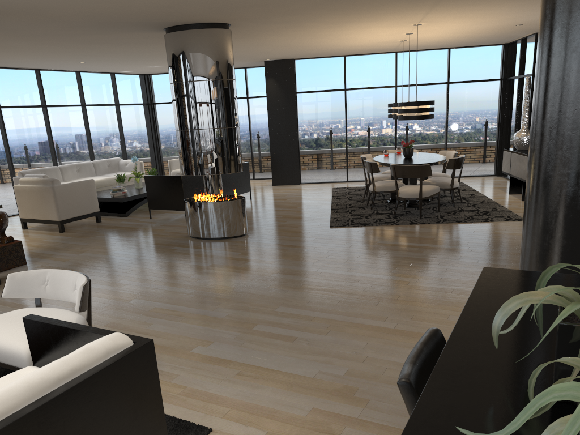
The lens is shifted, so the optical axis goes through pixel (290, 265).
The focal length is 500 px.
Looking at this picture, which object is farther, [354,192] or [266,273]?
[354,192]

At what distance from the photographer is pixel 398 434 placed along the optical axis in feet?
8.54

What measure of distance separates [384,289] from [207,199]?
3.23m

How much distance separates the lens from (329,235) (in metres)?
6.81

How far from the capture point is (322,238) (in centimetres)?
668

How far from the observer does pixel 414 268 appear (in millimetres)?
5216

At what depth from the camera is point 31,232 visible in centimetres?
815

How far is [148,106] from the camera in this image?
499 inches

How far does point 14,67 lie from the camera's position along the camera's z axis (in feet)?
30.9

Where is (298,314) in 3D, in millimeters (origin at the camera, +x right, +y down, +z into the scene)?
(69, 412, 4229)

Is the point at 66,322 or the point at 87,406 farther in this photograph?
the point at 66,322

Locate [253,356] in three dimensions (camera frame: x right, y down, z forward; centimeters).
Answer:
(-26, 64, 354)

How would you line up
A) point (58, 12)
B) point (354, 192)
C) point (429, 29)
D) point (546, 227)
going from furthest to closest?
1. point (354, 192)
2. point (429, 29)
3. point (58, 12)
4. point (546, 227)

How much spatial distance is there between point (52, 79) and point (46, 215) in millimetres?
3916

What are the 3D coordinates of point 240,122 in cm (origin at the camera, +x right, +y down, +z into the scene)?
(-125, -361, 1265)

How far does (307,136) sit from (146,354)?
392 inches

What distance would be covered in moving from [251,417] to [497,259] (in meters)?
3.63

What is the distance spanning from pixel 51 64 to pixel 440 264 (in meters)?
8.16

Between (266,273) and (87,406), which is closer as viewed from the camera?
(87,406)

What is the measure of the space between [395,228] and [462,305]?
9.51 feet

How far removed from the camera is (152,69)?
1136 centimetres

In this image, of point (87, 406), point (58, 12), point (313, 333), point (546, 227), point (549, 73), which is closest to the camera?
point (87, 406)

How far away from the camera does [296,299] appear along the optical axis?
456 centimetres
